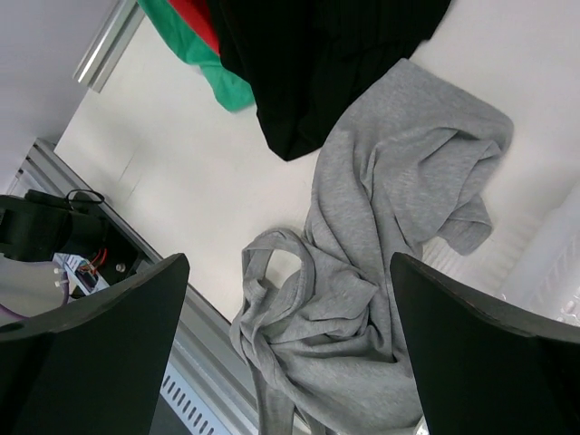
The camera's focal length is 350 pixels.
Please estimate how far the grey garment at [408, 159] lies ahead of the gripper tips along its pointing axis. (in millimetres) 172 millimetres.
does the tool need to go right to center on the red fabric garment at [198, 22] No.
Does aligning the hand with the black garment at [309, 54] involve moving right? Yes.
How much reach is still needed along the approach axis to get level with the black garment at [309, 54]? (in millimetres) 300 millimetres.
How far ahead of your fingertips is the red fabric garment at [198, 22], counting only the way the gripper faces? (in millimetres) 326 millimetres.
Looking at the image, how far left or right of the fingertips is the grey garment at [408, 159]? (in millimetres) 110 millimetres right.
